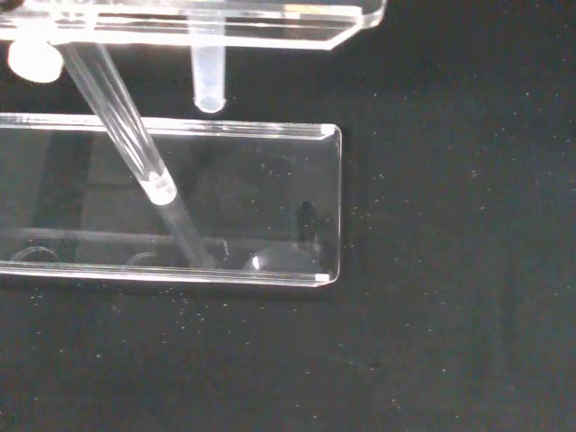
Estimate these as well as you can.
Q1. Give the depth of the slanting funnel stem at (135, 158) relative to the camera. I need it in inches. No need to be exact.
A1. Approximately 10 inches.

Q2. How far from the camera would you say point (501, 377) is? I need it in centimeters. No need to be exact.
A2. Approximately 27 centimeters.

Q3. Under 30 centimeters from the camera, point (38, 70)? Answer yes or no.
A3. Yes.

